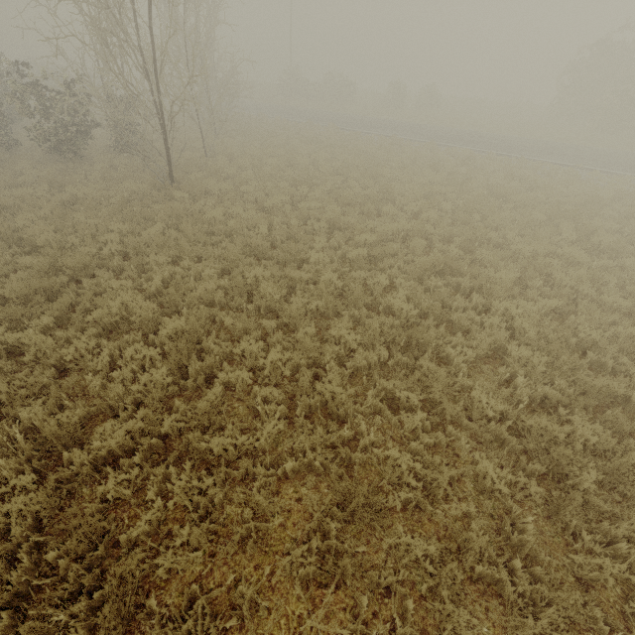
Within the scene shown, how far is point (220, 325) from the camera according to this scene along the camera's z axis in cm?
703

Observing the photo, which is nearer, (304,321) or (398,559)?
(398,559)

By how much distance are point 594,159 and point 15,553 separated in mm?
27820

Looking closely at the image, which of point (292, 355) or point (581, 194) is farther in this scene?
point (581, 194)

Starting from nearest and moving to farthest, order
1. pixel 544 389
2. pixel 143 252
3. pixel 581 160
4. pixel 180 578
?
1. pixel 180 578
2. pixel 544 389
3. pixel 143 252
4. pixel 581 160

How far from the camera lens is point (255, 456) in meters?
4.75

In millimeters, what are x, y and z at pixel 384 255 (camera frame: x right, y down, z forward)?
(1877, -1738, 8898)

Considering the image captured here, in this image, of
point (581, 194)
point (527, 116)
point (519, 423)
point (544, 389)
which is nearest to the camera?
point (519, 423)

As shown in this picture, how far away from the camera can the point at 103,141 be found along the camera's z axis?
19656mm

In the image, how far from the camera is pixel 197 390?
18.6 ft

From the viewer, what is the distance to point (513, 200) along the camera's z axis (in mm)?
12930

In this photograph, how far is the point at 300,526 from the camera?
407 cm

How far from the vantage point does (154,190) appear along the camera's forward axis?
1296cm

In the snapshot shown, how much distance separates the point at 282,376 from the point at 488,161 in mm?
18286

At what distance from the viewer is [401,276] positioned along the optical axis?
8391 millimetres

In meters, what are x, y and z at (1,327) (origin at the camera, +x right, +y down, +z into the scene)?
(-6.03, 0.20, 6.06)

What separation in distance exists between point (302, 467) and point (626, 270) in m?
10.7

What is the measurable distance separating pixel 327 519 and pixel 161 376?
3441mm

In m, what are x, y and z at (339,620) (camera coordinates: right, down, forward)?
(0.24, 3.24, 3.39)

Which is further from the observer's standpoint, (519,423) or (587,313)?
(587,313)

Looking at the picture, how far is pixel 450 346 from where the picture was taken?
21.1ft
